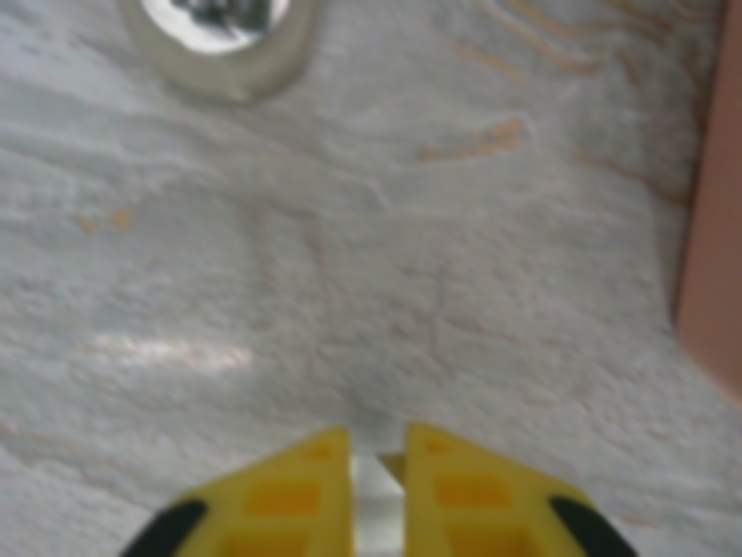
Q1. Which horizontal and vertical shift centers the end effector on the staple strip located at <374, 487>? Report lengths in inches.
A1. 0.0 left and 0.5 down

